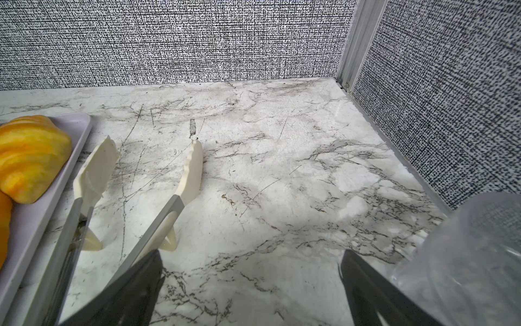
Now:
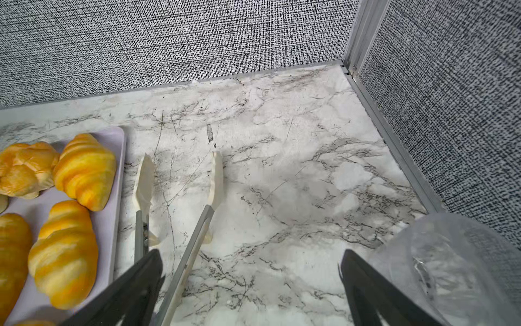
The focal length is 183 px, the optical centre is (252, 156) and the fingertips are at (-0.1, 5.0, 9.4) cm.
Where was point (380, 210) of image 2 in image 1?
[394, 216]
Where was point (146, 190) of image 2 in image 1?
[97, 176]
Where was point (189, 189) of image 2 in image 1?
[158, 183]
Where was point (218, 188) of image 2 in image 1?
[193, 178]
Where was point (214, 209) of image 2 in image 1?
[184, 203]
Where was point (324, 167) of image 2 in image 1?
[324, 167]
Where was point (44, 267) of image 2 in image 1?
out of view
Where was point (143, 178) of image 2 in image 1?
[97, 160]
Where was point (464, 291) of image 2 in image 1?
out of view
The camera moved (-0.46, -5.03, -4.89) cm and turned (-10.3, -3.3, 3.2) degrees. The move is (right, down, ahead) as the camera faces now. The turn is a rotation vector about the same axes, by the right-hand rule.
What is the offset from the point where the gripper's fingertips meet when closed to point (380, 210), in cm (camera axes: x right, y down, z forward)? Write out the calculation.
Same point in image 1: (394, 216)
Lens distortion: small
With the camera's turn undone = (394, 216) rotated by (10.3, 3.3, -3.2) degrees = (408, 175)
Parallax in y = 175 - 210 = -35 px
Pixels from centre = 175 - 156 = 19 px
Depth = (focal length · move down - pixels from centre · move ahead) / parallax = (183 · (-5.03) - 19 · (-4.89)) / (-35) = (-920.49 - (-92.91)) / (-35) = -827.58 / (-35) = 23.6 cm
Right of the camera ≈ 16.5 cm
Down from the camera ≈ 6.6 cm
Offset = (right, down, depth) - fingertips = (16.5, 6.6, 23.6) - (-0.1, 5.0, 9.4) = (16.6, 1.6, 14.2) cm
Between the fingers? no
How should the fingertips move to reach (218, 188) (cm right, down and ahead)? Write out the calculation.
Same point in image 1: (193, 178)
Lens distortion: small
With the camera's turn undone = (193, 178) rotated by (10.3, 3.3, -3.2) degrees = (205, 148)
Parallax in y = 148 - 188 = -40 px
Pixels from centre = 148 - 156 = -8 px
Depth = (focal length · move down - pixels from centre · move ahead) / parallax = (183 · (-5.03) - (-8) · (-4.89)) / (-40) = (-920.49 - 39.12) / (-40) = -959.61 / (-40) = 24.0 cm
Right of the camera ≈ -4.5 cm
Down from the camera ≈ 3.9 cm
Offset = (right, down, depth) - fingertips = (-4.5, 3.9, 24.0) - (-0.1, 5.0, 9.4) = (-4.4, -1.1, 14.6) cm
Between the fingers? no
